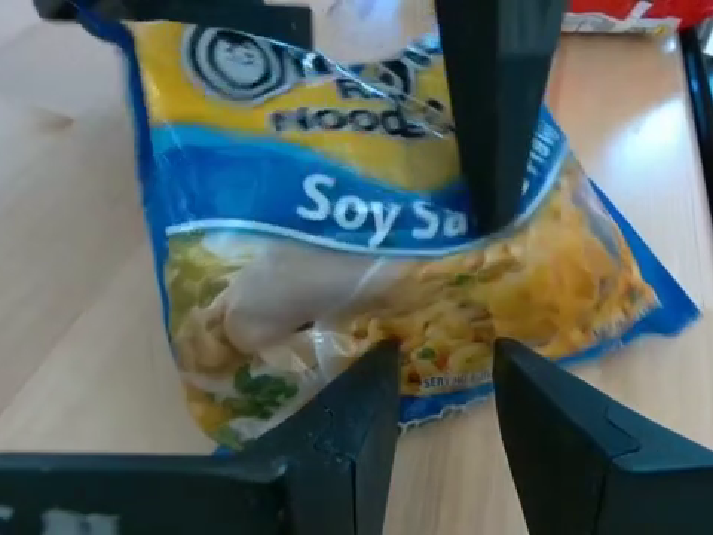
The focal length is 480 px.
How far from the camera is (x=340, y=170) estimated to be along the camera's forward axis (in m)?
0.10

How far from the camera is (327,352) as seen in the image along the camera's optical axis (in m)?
0.10

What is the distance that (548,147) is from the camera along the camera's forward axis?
0.11m

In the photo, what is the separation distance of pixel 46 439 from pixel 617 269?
0.467 ft

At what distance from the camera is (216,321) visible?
0.316 feet

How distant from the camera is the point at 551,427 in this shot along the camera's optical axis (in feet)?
0.23

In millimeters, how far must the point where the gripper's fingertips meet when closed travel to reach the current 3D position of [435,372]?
6

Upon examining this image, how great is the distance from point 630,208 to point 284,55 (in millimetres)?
146

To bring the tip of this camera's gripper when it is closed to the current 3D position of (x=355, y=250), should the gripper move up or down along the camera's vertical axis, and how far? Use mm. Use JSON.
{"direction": "up", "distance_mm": 24}

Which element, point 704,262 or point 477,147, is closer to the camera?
point 477,147

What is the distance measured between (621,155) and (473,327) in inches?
5.59

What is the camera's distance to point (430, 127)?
0.11 m

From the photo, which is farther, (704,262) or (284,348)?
(704,262)

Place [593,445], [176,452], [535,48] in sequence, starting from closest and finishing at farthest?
[593,445]
[535,48]
[176,452]

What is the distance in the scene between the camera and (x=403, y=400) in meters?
0.11

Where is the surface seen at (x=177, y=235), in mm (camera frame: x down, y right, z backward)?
(-6, -34, -97)

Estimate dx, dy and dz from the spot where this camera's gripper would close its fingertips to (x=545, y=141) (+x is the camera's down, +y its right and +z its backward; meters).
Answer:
(-0.051, 0.026, -0.005)

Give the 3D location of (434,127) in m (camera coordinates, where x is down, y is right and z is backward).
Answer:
(-0.032, 0.018, -0.108)

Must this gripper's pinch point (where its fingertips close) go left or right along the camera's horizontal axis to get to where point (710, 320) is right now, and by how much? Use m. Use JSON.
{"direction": "right", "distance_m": 0.101}

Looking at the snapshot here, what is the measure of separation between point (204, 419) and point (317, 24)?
194 mm

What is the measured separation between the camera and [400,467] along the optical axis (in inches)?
4.61

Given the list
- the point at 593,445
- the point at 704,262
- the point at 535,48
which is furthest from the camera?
the point at 704,262

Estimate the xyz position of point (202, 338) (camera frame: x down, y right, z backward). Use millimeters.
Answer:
(14, -30, -97)

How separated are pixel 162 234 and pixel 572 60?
0.23m

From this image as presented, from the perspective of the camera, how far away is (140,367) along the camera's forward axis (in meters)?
0.13

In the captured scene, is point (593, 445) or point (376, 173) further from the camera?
point (376, 173)

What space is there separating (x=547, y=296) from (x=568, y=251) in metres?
0.01
